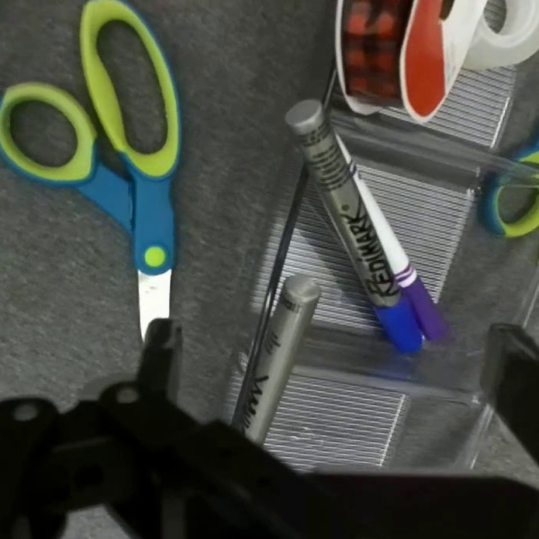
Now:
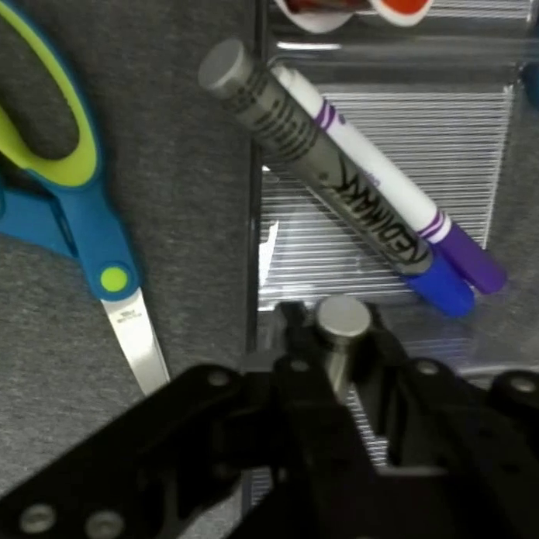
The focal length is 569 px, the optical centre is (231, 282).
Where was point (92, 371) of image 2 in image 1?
[108, 329]
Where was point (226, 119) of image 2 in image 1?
[272, 162]
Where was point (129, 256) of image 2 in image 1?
[172, 242]
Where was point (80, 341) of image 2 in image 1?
[107, 302]
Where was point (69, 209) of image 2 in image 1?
[140, 193]
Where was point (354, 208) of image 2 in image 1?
[358, 238]
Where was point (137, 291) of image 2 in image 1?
[168, 272]
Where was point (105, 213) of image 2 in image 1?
[166, 203]
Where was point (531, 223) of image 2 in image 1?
[464, 308]
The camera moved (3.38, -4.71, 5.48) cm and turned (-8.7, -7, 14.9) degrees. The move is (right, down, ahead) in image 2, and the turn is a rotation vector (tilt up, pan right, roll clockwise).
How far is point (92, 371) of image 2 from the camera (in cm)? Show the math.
In image 1: (108, 329)
Lens distortion: small
With the camera's turn undone = (108, 329) rotated by (8.7, 7, -14.9) degrees = (184, 264)
Parallax in y = 264 - 371 = -107 px
Pixels from centre = 264 - 282 = -18 px
Depth = (focal length × move down - pixels from centre × move ahead) / parallax = (569 × (-4.71) - (-18) × 5.48) / (-107) = (-2679.99 - (-98.64)) / (-107) = -2581.35 / (-107) = 24.1 cm
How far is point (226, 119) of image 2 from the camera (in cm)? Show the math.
In image 1: (272, 162)
Lens distortion: small
With the camera's turn undone = (272, 162) rotated by (8.7, 7, -14.9) degrees = (300, 50)
Parallax in x = 300 - 226 = 74 px
Pixels from centre = 300 - 231 = 69 px
Depth = (focal length × move right - pixels from centre × move ahead) / parallax = (569 × 3.38 - 69 × 5.48) / 74 = (1923.22 - 378.12) / 74 = 1545.1 / 74 = 20.9 cm
